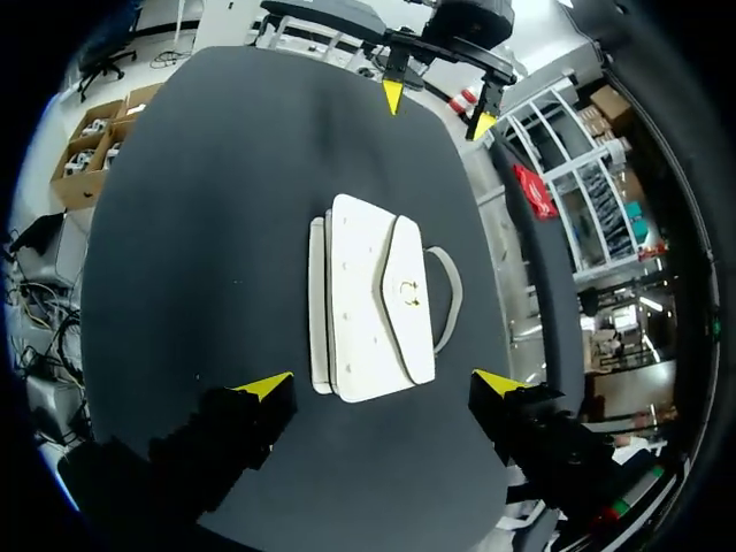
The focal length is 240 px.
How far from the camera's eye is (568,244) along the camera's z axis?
201.7 cm

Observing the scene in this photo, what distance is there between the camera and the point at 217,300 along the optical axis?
194 mm

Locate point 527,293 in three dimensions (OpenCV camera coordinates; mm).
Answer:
(1616, 98, 2346)

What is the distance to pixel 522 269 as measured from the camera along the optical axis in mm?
2430

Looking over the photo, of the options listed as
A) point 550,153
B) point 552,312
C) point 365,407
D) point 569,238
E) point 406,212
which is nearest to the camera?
point 365,407

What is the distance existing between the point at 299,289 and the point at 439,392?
0.806 feet

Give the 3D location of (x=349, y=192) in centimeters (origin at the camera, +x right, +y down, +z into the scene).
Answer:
(-4.5, -12.9, 32.0)

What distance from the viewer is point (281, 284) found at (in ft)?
0.779

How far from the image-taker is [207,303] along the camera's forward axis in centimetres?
18.8

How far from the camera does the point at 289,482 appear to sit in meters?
0.179

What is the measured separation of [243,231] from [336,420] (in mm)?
226

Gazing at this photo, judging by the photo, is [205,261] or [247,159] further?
[247,159]

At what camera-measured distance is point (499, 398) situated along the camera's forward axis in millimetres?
74

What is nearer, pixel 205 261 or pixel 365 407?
pixel 205 261

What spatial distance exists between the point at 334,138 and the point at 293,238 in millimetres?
194

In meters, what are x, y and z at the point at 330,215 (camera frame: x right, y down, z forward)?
(-0.049, -0.068, 0.227)

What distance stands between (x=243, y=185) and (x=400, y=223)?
19.3 cm

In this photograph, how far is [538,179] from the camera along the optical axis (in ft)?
3.718

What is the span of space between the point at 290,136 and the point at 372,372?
0.324 metres

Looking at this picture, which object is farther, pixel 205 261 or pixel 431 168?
pixel 431 168

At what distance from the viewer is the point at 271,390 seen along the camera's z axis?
8.2cm

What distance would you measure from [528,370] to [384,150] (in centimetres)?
246.8

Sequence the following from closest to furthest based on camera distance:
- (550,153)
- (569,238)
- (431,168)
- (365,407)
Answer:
1. (365,407)
2. (431,168)
3. (569,238)
4. (550,153)
